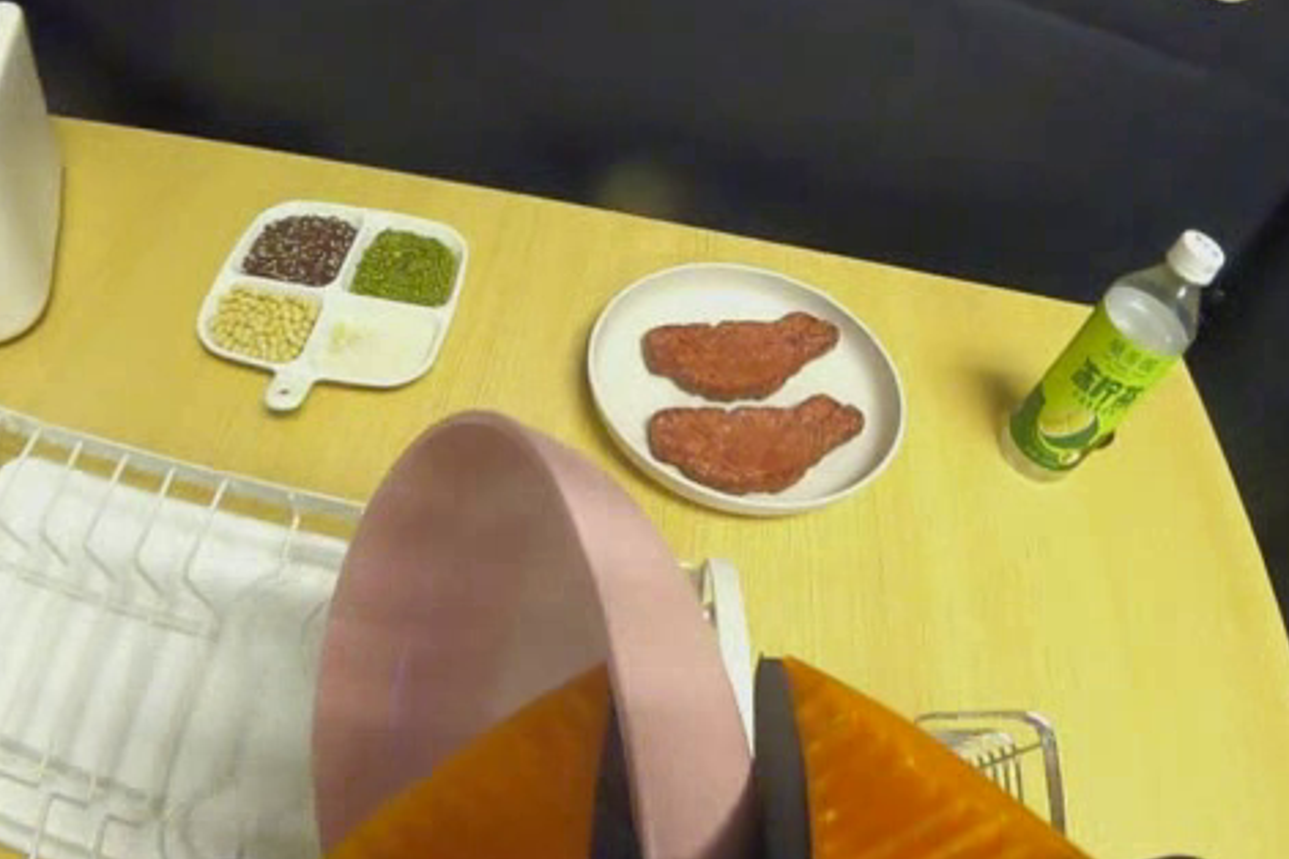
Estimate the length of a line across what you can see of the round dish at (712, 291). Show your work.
True size ≈ 19.5 cm
Edges: (592, 389), (901, 389)
Size in the image = 901 − 592 = 309 px
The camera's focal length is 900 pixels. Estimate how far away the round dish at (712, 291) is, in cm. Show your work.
Depth = focal length × true size ÷ size in the image = 900 × 19.5 ÷ 309 = 56.8 cm
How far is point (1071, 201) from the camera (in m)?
0.81
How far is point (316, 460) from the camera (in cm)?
44.2
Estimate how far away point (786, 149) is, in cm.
73.7
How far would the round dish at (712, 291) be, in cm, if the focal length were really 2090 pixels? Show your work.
Depth = focal length × true size ÷ size in the image = 2090 × 19.5 ÷ 309 = 131.9 cm
